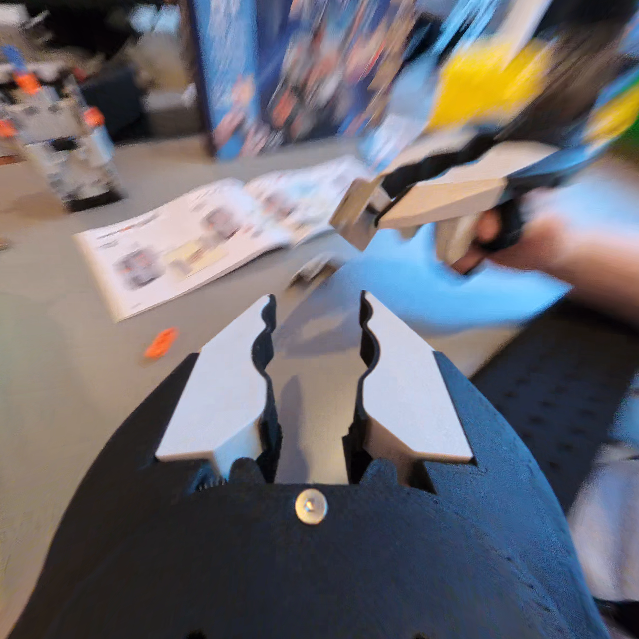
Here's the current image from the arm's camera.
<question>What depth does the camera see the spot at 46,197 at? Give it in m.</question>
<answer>0.294 meters</answer>
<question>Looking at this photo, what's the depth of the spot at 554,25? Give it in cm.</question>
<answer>15.2 centimeters</answer>
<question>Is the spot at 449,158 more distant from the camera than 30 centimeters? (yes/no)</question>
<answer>no</answer>
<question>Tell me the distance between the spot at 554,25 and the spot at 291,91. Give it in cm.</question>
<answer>31.2 centimeters</answer>
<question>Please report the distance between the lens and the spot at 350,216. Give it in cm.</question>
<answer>13.3 centimeters</answer>
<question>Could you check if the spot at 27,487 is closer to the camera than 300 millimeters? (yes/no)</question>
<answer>yes</answer>
